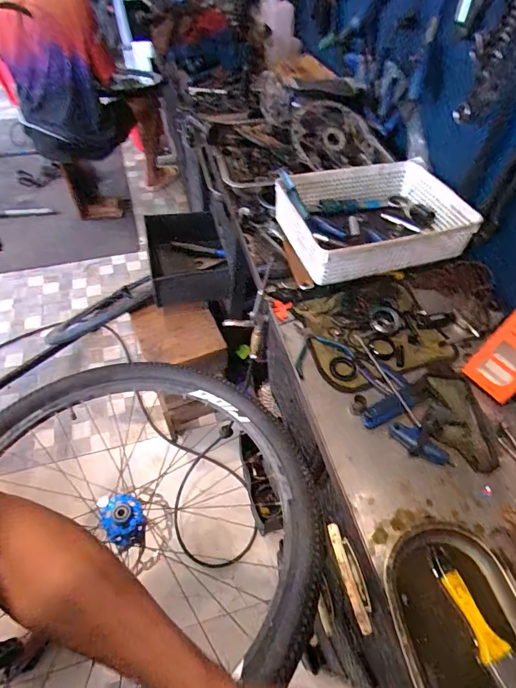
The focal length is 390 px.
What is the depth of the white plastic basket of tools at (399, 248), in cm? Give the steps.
Edge pixels: (282, 231), (479, 213)
Actual size ≈ 40.2 cm
Apparent size = √((479 − 282)² + (231 − 213)²) = 198 px
Depth = focal length × actual size ÷ apparent size = 390 × 40.2 ÷ 198 = 79.2 cm
